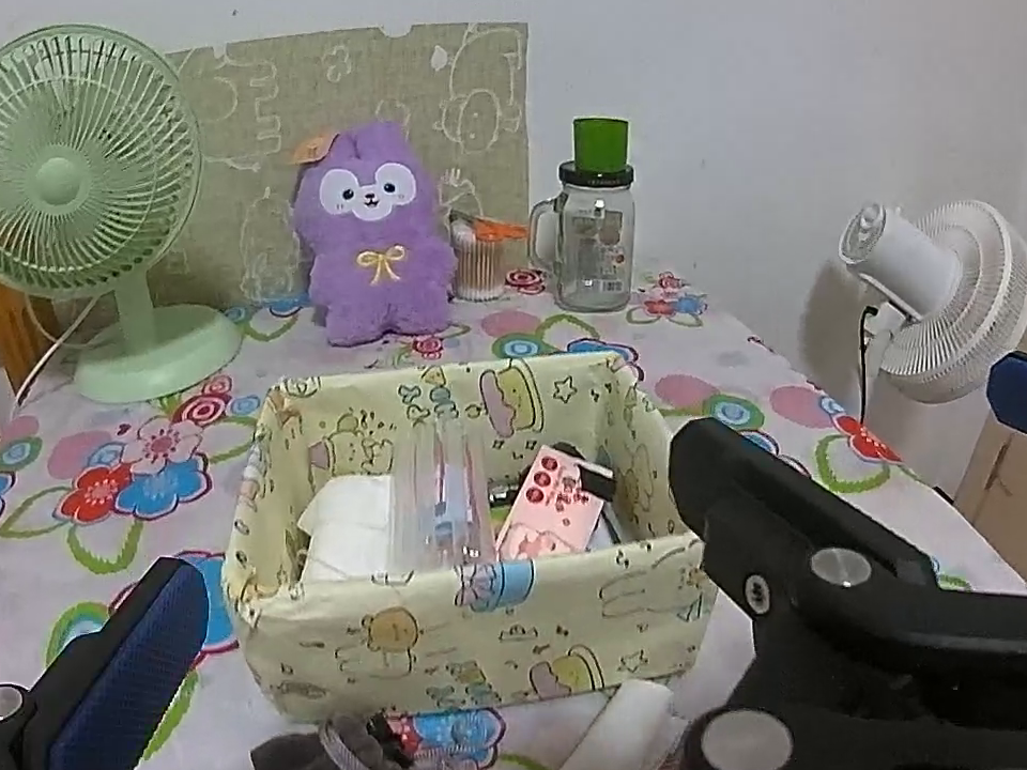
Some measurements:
[request] A rope from the camera is just long enough to reach the green lid. Would it reach the green desk fan seen at (69, 142) too?
[reply] yes
[request] Pick the item nearer the photo's left edge: the green lid or the green desk fan seen at (69, 142)?
[reply] the green desk fan
[request] Does moving the green lid leftward, as the camera sees it, eat into the gap between it and the white fan seen at (953, 278)?
[reply] no
[request] If this photo were turned upside down, would the white fan seen at (953, 278) show up to the left or right of the purple plush?
[reply] left
[request] Rebuilding this photo as paper cutout layers, should the green desk fan seen at (69, 142) be placed in front of the green lid?
[reply] yes
